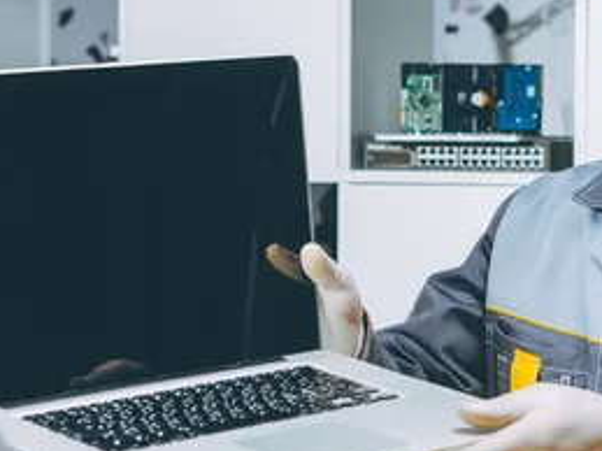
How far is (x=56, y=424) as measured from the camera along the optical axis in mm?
1339

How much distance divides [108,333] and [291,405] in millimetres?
187

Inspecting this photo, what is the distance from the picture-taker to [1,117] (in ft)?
4.46

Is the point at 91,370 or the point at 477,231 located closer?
the point at 91,370

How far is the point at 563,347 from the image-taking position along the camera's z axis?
1.71 metres

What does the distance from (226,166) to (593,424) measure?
16.5 inches

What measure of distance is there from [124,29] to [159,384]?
1.41 metres

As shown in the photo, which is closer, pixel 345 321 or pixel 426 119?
pixel 345 321

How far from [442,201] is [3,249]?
1290 mm

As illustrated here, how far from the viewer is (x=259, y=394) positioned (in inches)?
55.0

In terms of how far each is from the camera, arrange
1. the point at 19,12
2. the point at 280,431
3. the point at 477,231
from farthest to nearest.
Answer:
the point at 19,12 → the point at 477,231 → the point at 280,431

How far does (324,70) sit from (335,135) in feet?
0.36

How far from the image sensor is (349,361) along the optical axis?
150 cm

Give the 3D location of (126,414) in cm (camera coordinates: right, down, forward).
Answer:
(-14, 16, 135)

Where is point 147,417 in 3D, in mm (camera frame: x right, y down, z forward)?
(-125, 157, 1334)

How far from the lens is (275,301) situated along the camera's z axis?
1.52 meters

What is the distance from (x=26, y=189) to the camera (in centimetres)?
138

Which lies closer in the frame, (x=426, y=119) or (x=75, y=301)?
(x=75, y=301)

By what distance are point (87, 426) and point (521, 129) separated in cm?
140

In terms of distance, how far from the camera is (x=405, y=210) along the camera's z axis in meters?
2.59

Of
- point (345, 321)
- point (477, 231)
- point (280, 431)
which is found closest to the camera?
point (280, 431)

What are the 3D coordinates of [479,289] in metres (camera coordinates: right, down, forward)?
(0.21, 0.07, 1.86)

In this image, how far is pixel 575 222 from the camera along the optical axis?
1787 millimetres
